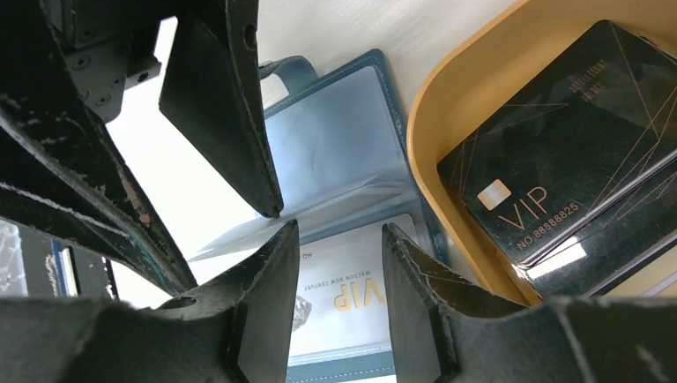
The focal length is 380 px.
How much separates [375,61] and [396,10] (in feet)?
0.102

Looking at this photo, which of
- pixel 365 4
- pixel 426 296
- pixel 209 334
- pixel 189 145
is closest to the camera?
pixel 209 334

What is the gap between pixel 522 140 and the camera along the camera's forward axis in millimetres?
150

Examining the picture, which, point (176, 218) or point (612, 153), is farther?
point (176, 218)

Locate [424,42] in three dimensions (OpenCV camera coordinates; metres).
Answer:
(0.044, -0.076, 0.191)

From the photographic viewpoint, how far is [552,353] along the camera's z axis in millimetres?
34

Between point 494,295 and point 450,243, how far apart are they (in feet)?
0.329

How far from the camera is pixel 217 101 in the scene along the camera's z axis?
6.10 inches

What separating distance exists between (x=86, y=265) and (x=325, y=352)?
9.23 inches

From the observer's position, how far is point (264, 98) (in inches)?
9.41

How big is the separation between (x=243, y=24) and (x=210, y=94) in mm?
33

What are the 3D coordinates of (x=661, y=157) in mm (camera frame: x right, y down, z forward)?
(108, -11, 125)

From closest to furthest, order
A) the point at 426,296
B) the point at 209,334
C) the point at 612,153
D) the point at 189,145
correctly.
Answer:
the point at 209,334 → the point at 426,296 → the point at 612,153 → the point at 189,145

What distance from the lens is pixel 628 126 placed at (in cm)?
13.1

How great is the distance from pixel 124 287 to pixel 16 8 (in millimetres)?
264

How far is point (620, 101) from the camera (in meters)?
0.133

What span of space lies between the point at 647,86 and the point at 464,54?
6.3 cm

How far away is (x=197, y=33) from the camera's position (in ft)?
0.461

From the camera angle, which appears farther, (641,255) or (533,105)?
(533,105)

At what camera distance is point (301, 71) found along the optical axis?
0.713ft

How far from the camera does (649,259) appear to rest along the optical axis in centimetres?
12.7

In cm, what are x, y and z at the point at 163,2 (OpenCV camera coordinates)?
(-6.1, -6.6, 13.1)

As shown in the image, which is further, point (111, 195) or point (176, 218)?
point (176, 218)
